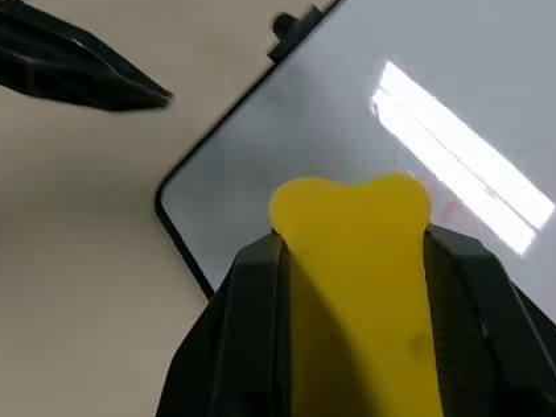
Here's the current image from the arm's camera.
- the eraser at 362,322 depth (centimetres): 9.3
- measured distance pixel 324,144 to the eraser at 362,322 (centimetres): 14.8
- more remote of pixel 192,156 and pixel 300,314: pixel 192,156
